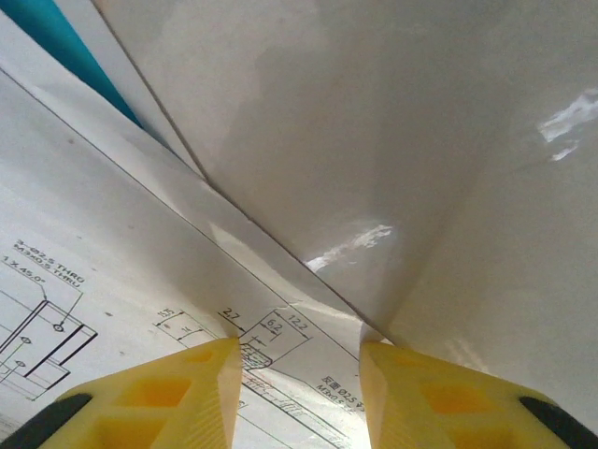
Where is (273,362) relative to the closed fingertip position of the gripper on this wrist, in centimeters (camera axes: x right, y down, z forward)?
(-0.8, 0.3, 0.3)

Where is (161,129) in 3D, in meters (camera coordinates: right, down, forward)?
(-0.023, -0.016, 0.062)

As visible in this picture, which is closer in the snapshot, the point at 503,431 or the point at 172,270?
the point at 503,431

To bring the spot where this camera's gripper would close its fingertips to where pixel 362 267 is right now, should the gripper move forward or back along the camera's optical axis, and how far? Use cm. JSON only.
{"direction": "back", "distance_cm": 2.2}

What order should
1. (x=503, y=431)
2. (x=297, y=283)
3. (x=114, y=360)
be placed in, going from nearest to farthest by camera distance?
(x=503, y=431)
(x=297, y=283)
(x=114, y=360)

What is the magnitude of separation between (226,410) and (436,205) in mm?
60

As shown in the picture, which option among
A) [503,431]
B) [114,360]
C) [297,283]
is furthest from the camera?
[114,360]

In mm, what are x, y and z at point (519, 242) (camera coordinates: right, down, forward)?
(38, 3, 63)

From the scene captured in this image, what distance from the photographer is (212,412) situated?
67 mm

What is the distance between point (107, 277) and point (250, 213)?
44 millimetres

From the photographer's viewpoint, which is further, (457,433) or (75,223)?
(75,223)

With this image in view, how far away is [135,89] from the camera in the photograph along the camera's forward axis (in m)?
0.059

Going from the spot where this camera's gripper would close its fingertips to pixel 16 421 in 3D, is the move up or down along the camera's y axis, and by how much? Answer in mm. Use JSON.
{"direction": "down", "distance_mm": 51}

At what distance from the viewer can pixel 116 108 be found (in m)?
0.061

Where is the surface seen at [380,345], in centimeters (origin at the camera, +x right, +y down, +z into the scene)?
(1.9, 2.8, 8.5)

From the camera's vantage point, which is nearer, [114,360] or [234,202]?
[234,202]

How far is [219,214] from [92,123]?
2.7cm

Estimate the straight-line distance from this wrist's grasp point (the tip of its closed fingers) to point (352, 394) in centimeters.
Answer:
2.0

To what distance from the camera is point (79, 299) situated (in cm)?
9.6

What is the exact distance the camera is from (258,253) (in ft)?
0.246

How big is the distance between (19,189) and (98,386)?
0.044m

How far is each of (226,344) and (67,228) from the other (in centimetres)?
4.4

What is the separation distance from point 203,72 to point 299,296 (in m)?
0.048

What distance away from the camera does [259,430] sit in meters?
0.123

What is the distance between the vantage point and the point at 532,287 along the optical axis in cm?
6.8

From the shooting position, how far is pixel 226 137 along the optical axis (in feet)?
0.198

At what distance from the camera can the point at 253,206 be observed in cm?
6.8
